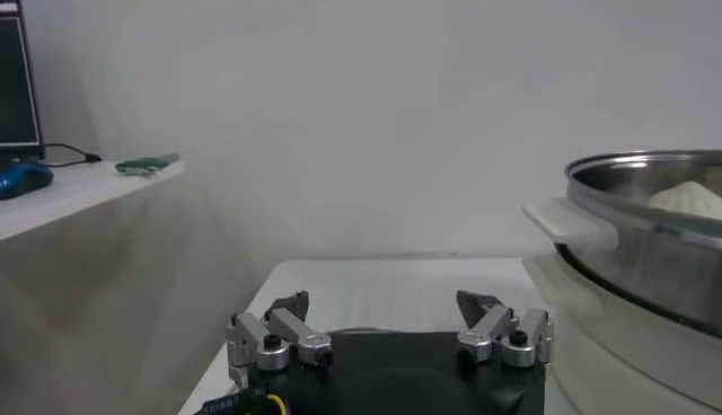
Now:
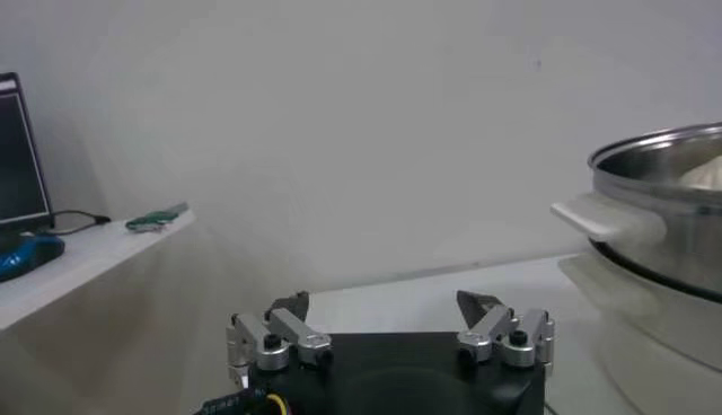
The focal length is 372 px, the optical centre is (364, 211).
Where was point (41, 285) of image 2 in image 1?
[26, 211]
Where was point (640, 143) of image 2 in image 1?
[615, 160]
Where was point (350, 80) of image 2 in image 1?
[356, 55]
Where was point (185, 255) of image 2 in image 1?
[172, 205]
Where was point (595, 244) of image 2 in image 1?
[556, 245]
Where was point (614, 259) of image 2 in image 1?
[570, 261]
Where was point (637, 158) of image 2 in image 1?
[613, 174]
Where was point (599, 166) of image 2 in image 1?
[574, 176]
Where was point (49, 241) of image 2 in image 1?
[38, 171]
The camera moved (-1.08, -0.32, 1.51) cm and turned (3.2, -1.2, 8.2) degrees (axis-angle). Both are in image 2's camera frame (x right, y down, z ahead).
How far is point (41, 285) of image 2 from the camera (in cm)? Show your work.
In image 1: (26, 211)
Lens distortion: small
Without the rotation = (26, 211) rotated by (-3.2, 1.2, -8.2) degrees = (43, 279)
Disparity in y = 279 − 285 = -6 px, too small to triangulate
Estimated depth ≈ 33.4 cm
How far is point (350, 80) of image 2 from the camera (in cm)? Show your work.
In image 1: (356, 55)
Lens distortion: small
Without the rotation = (356, 55) rotated by (-3.2, 1.2, -8.2) degrees = (344, 81)
Disparity in x = 344 − 350 = -6 px, too small to triangulate
Estimated depth ≈ 60.5 cm
